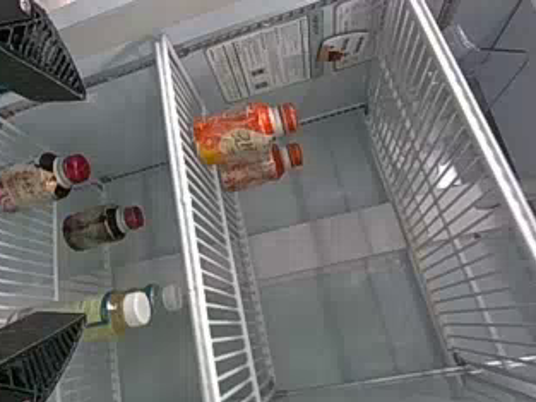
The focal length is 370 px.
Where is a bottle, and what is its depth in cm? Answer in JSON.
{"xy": [28, 183], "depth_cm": 47.2}
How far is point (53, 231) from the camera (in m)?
0.614
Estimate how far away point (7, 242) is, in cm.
54.7
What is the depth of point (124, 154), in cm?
72.5
